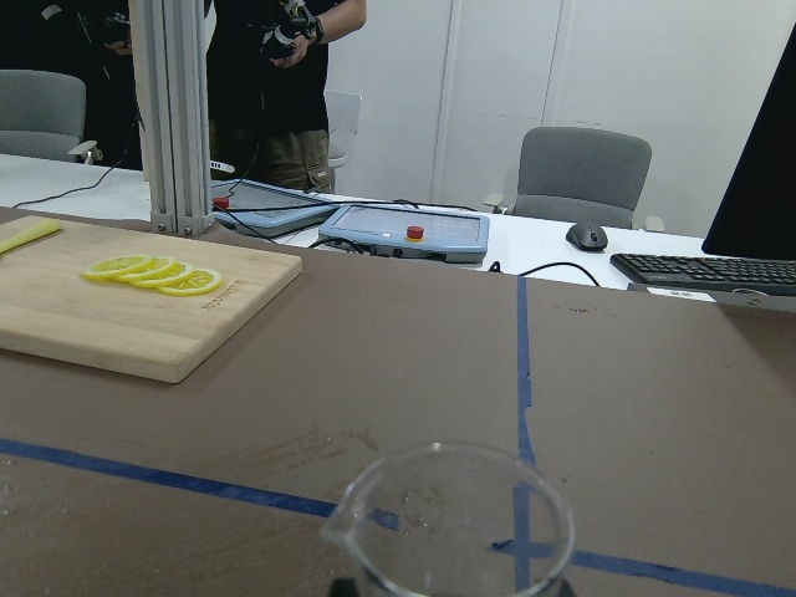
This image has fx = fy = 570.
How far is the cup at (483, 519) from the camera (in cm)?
30.1
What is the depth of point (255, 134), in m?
1.60
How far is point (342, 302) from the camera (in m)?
0.54
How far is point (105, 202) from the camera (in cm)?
115.3
